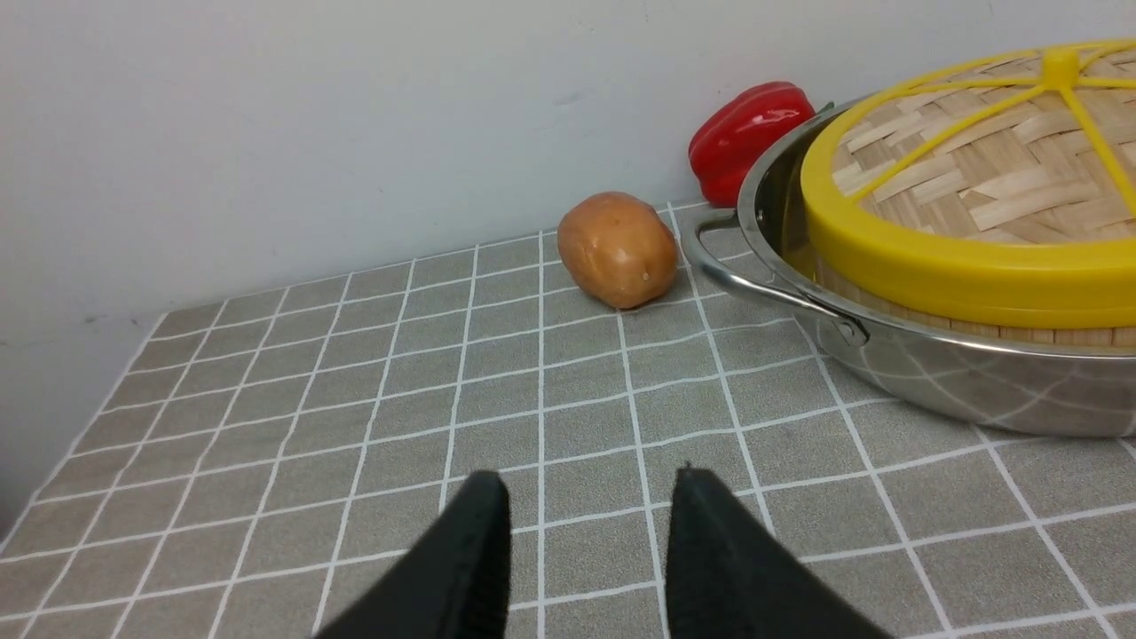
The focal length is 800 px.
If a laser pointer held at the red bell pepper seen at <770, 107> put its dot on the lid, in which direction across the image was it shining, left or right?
Right

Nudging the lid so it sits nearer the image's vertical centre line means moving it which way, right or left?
Left

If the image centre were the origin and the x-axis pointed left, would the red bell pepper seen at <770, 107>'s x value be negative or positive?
Negative

